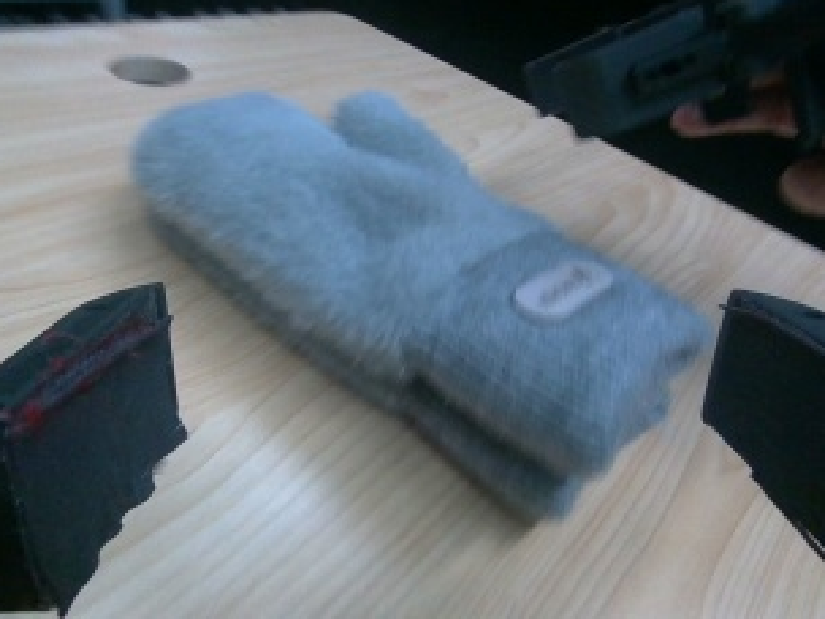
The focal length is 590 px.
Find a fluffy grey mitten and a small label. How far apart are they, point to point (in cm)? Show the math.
Fluffy grey mitten: at (495, 332), depth ≈ 16.1 cm
Small label: at (560, 289), depth ≈ 16.8 cm
Offset across the image ≈ 2.3 cm
Depth offset = 16.8 - 16.1 = 0.7 cm
Distance = sqrt(offset across the image^2 + depth offset^2) = sqrt(2.3^2 + 0.7^2) = 2.4 cm
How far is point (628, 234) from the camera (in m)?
0.34
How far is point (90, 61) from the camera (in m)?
0.38
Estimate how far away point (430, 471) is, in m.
0.19
